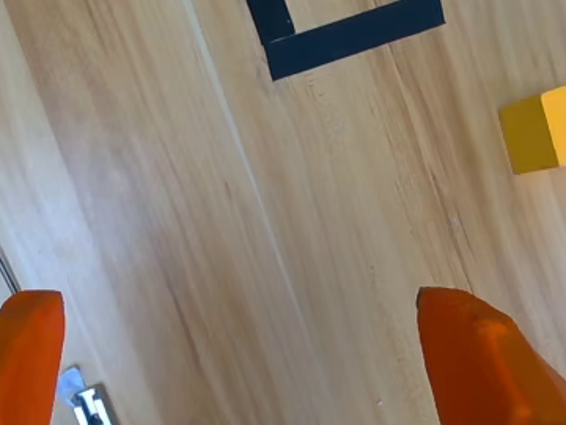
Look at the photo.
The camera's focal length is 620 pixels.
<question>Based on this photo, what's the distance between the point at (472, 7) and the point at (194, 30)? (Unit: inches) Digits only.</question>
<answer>6.1</answer>
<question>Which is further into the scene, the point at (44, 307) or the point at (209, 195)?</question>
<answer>point at (209, 195)</answer>
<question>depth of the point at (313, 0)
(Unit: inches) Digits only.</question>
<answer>13.7</answer>
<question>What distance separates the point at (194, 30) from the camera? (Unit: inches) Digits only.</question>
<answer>13.2</answer>
